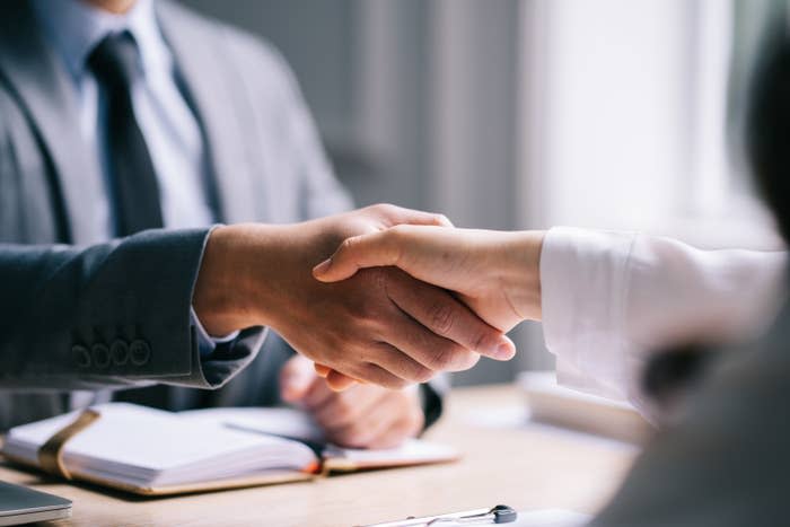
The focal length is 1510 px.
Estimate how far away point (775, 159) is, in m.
0.719
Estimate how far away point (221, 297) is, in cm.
111.8
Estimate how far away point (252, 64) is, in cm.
172.1
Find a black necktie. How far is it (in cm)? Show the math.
Location: (126, 138)
Edge pixels: (111, 36), (138, 230)
Apparent size = √((138 − 111)² + (230 − 36)²) = 196 px
Real size ≈ 19.0 cm
Distance from the camera = focal length × real size ÷ apparent size = 1510 × 19.0 ÷ 196 = 146.4 cm
